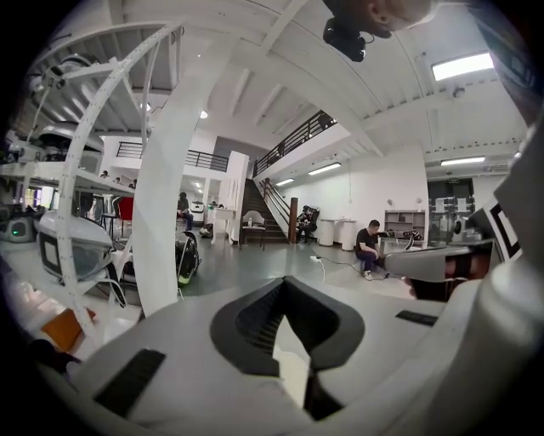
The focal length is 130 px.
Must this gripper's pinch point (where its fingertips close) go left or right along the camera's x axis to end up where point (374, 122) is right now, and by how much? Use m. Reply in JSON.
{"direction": "right", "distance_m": 1.531}

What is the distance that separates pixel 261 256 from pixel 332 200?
265.8cm

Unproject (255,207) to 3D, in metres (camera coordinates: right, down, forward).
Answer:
(-0.770, -0.241, 4.128)

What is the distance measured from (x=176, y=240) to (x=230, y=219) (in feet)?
5.17

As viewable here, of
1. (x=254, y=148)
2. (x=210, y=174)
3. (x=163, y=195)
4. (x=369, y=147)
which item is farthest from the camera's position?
(x=254, y=148)

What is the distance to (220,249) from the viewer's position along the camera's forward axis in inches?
76.84

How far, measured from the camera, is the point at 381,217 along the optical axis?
7.602ft

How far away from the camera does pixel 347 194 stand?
3.12 metres

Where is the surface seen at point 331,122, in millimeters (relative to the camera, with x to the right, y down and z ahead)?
(1290, -2260, 2592)

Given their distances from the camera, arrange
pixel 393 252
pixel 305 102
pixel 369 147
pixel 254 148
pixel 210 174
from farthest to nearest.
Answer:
pixel 254 148
pixel 210 174
pixel 305 102
pixel 369 147
pixel 393 252

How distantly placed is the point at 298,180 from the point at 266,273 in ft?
13.78

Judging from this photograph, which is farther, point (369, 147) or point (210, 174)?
point (210, 174)

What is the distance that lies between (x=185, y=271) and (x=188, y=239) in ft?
0.79

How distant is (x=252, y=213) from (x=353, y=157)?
9.746 feet

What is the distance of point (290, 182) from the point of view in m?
5.38

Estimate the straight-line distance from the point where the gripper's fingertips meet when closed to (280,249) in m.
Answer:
2.38

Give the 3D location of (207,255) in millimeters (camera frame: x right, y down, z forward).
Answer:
(-992, 563, 1604)

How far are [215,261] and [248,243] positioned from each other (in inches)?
47.23

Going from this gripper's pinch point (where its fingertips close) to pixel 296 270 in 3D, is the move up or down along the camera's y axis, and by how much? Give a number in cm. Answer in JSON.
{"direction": "down", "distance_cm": 61.6}

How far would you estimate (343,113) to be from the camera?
1.45 meters

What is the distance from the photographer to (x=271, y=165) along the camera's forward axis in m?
4.47

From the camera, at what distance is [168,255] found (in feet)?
2.02

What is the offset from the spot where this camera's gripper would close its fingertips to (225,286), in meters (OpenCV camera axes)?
(-0.447, 0.539, 0.817)

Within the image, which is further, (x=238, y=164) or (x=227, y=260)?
(x=238, y=164)

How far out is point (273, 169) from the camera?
4338 millimetres

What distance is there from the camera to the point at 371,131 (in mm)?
1837

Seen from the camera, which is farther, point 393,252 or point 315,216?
point 315,216
